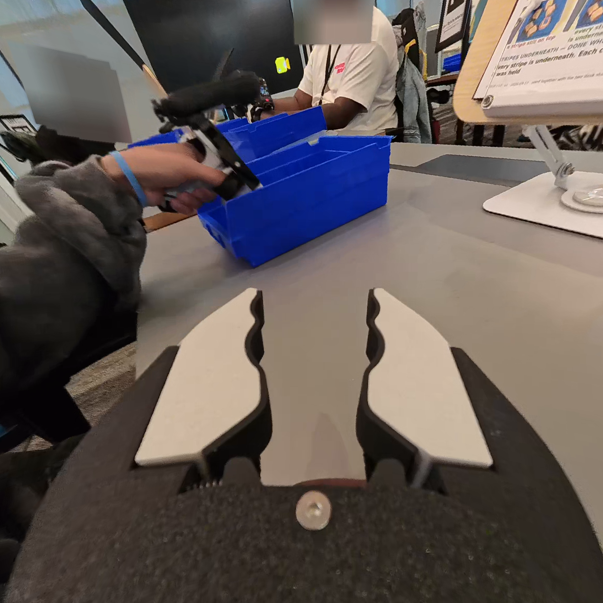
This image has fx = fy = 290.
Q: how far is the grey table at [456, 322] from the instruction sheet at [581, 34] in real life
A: My estimate is 28 cm.
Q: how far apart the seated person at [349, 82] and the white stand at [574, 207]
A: About 112 cm, straight-line.
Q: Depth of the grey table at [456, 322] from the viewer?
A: 25 cm from the camera.
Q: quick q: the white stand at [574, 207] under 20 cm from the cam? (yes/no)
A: No
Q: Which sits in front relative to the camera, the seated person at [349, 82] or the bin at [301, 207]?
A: The bin is closer.
